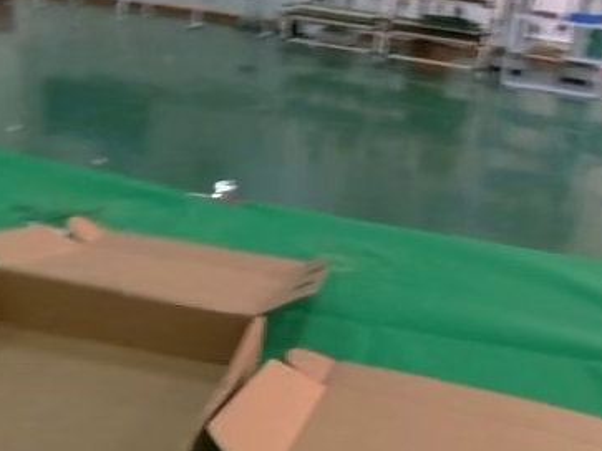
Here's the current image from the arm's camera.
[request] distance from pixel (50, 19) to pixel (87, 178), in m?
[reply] 6.542 m
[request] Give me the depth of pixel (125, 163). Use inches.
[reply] 135.2 in
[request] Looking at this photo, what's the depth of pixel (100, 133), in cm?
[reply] 381.4 cm
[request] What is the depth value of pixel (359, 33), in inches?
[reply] 272.0 in
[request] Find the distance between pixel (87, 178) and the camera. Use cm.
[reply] 92.9 cm
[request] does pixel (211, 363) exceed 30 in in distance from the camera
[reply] No
